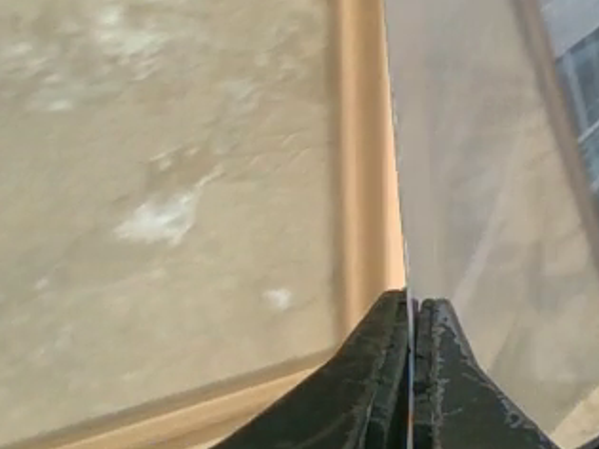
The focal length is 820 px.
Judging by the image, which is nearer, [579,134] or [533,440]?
[533,440]

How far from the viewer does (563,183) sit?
33.1 centimetres

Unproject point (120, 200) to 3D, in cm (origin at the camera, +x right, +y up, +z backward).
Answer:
(-4.7, 0.7, -23.6)

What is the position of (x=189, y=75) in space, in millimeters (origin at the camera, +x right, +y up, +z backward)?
(-30, 42, -239)

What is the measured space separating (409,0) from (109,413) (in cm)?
15.9

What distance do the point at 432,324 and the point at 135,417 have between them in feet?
0.479

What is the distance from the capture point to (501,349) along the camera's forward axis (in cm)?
33.2

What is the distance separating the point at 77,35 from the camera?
22.2 cm

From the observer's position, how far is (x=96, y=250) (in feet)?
0.769

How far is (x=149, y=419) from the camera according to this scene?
249 millimetres

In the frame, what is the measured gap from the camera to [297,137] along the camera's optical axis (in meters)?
0.261

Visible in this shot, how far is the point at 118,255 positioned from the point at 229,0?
0.078 m

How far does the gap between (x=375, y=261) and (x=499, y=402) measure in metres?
0.175

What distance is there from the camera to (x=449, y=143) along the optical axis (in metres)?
0.294

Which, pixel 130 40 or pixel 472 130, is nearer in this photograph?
pixel 130 40

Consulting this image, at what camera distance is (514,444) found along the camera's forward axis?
0.264 feet

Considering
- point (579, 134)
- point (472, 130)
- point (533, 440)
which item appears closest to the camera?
point (533, 440)

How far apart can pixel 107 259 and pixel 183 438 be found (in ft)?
0.193

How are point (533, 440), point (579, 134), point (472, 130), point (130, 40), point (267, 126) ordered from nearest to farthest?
point (533, 440) < point (130, 40) < point (267, 126) < point (472, 130) < point (579, 134)

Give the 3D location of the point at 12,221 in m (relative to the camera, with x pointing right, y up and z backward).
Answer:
(-0.070, 0.001, -0.222)

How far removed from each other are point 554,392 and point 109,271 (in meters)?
0.207

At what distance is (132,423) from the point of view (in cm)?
24.7
